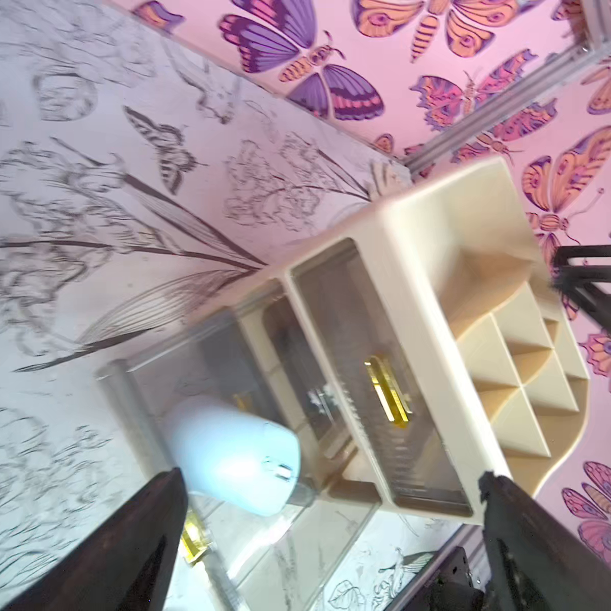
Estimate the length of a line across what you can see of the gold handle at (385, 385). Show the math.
Real size ≈ 5.2 cm
Endpoints: (372, 355), (404, 427)
Apparent size = √((404 − 372)² + (427 − 355)²) = 79 px
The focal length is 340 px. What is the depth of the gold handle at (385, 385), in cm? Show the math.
Distance = focal length × real size ÷ apparent size = 340 × 5.2 ÷ 79 = 22.4 cm
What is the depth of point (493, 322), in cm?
22.4
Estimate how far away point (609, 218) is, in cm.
60.5
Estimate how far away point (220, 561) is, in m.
0.19
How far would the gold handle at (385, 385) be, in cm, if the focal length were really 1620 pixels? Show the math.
Distance = focal length × real size ÷ apparent size = 1620 × 5.2 ÷ 79 = 106.6 cm
